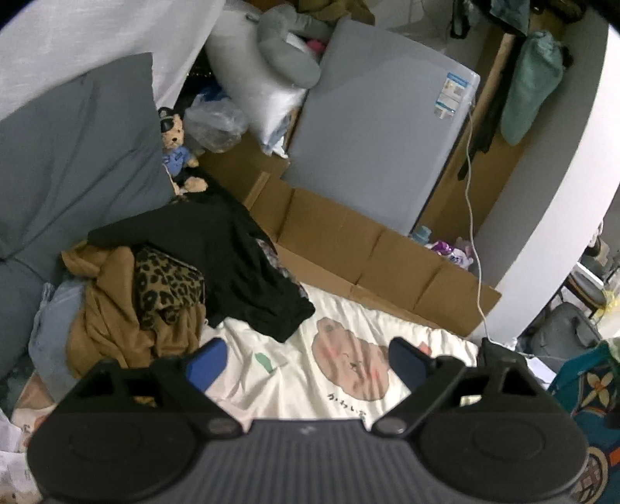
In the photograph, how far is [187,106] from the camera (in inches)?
30.72

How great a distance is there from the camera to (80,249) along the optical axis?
39.0cm

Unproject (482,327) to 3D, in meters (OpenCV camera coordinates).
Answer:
(0.614, 0.188, 0.826)

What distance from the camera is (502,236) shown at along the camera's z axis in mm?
802

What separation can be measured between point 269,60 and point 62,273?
671 mm

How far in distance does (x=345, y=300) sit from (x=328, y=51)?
740 millimetres

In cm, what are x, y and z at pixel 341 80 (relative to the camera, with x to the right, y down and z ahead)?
(10.7, -54.9, 67.1)

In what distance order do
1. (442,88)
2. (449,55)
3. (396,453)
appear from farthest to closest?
(449,55) → (442,88) → (396,453)

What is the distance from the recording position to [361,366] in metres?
0.630

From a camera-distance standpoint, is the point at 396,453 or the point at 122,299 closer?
the point at 396,453

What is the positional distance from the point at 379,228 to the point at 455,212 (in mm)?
427

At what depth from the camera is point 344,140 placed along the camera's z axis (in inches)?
30.15

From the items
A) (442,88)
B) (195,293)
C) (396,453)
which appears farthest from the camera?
(442,88)

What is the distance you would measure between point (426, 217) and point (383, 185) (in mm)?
350

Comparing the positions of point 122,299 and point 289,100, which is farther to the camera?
point 289,100

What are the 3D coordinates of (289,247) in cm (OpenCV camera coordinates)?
(-4.8, -8.5, 95.4)

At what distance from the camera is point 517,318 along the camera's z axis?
2.550ft

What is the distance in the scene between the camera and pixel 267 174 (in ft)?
2.710

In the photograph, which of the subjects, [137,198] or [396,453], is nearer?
[396,453]

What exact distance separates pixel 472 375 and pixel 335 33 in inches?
35.39

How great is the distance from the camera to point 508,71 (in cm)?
62.1

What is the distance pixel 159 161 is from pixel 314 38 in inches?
23.58

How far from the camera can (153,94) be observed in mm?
546
